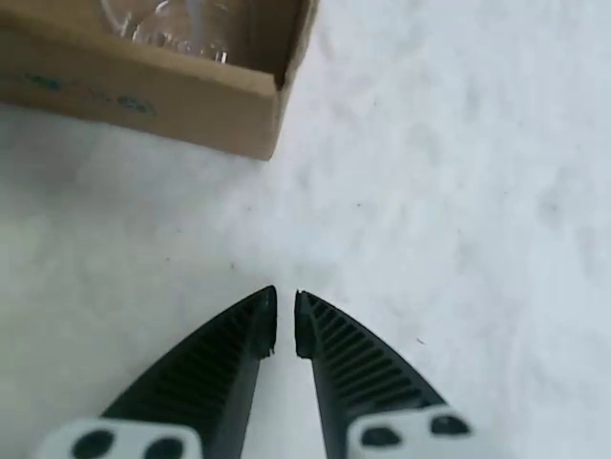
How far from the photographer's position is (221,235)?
19.4 centimetres

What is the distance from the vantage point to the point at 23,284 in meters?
0.183

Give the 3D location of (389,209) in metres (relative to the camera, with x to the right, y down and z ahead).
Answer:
(0.042, -0.007, 0.204)

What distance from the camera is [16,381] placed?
0.178m

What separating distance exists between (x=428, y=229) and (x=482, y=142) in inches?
2.07

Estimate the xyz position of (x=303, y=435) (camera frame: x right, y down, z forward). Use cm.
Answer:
(0.1, 9.0, 18.6)

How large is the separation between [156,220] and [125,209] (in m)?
0.014

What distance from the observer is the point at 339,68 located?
8.30 inches

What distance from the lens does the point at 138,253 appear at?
0.189 m

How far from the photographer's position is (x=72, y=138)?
0.193 m

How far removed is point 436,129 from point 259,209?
0.096m

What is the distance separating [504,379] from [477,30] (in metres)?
0.171

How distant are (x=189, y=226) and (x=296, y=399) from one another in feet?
0.291

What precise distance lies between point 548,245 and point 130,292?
0.641ft

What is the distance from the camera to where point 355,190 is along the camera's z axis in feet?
0.668

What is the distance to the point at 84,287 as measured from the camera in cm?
18.5

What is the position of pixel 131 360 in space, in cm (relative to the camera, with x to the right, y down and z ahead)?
(-7.1, 5.7, 18.3)

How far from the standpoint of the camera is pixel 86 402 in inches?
7.06
